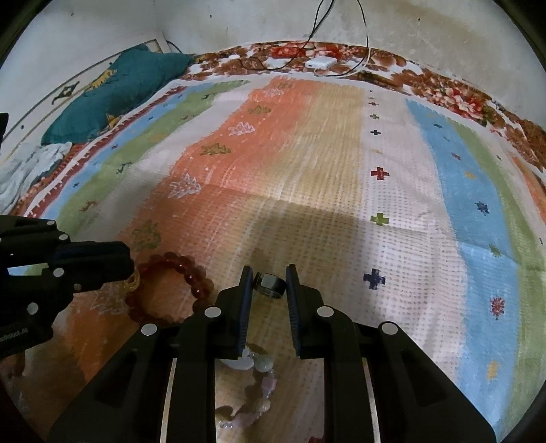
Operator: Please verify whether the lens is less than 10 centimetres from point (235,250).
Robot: No
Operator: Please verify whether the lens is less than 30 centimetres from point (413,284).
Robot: Yes
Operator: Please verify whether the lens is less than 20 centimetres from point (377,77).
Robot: No
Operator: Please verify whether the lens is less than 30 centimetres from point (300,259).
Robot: Yes
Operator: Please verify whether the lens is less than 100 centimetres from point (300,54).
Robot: Yes
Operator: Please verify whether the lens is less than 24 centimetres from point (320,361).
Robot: Yes
